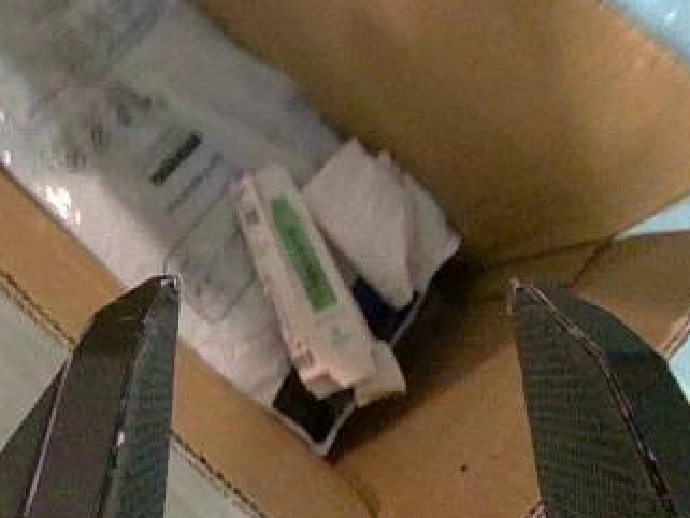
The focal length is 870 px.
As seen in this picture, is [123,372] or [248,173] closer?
[123,372]

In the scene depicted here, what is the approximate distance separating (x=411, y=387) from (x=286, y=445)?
0.106 m

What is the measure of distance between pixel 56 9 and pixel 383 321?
0.278 m

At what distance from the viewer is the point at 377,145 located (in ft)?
1.749

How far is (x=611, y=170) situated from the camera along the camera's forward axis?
0.363 m

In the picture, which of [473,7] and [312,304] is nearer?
[473,7]

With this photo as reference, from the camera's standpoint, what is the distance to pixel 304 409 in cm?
52.9

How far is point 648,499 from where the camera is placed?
0.258ft

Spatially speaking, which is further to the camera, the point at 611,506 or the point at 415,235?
the point at 415,235

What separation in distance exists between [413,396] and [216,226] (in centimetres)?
15.6

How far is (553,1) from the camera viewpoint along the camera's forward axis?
0.991 ft

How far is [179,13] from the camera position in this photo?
0.551 meters

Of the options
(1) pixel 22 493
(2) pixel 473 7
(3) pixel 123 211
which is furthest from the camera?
(3) pixel 123 211

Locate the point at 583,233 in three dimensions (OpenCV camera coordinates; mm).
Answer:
(113, -13, 428)

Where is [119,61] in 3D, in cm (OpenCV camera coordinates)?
(-14.1, -12.3, 52.9)

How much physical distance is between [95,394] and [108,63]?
18.78 inches

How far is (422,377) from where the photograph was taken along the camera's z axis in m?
0.501

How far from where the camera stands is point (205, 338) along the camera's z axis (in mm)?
516

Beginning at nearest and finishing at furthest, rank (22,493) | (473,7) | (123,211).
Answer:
(22,493)
(473,7)
(123,211)

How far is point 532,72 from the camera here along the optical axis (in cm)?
34.4

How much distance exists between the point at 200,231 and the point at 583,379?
1.475ft

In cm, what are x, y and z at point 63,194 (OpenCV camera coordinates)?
(-16.1, -3.7, 48.6)

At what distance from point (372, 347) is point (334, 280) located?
0.045 meters
